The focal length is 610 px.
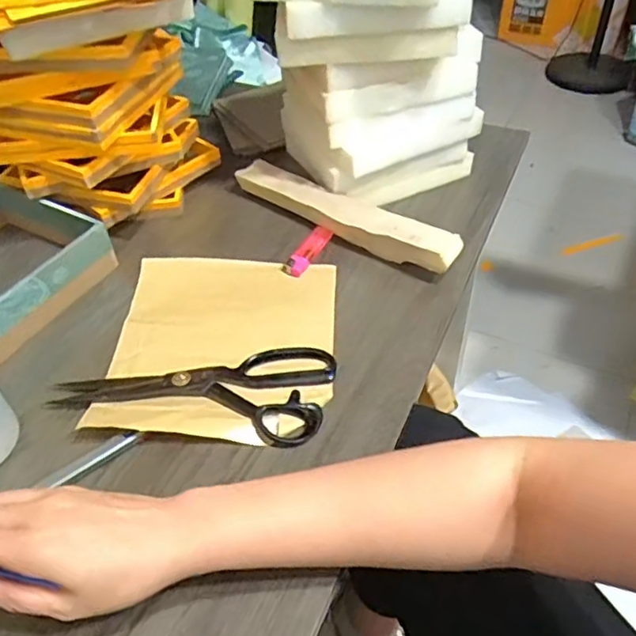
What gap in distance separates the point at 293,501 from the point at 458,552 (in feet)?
0.354

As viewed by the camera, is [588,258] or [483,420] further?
[588,258]

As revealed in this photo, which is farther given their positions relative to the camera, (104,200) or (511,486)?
(104,200)

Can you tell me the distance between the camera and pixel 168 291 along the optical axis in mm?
613

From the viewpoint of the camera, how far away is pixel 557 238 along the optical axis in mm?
1779

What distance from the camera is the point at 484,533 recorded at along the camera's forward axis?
372mm

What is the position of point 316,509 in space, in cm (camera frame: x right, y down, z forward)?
(-0.1, 12.1, 38.0)

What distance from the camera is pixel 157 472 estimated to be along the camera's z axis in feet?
1.575

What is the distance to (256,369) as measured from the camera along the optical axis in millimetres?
540

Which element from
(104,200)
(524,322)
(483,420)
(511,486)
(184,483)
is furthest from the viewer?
(524,322)

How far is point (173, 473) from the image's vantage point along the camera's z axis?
481mm

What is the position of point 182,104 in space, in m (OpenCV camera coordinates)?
(-0.158, -0.249, 0.705)

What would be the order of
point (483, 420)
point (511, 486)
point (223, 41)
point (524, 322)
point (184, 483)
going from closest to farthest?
point (511, 486), point (184, 483), point (223, 41), point (483, 420), point (524, 322)

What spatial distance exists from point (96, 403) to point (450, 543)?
31.4cm

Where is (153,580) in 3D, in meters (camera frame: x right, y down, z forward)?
(-0.098, 0.157, 0.363)

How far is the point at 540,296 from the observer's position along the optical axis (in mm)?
1628

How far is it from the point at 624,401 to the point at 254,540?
1.315 metres

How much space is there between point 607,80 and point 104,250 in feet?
7.348

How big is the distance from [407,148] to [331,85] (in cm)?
12.0

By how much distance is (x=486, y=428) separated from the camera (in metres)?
1.364

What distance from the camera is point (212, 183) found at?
2.528ft

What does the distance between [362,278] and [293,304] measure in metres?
0.085

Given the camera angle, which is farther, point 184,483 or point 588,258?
point 588,258
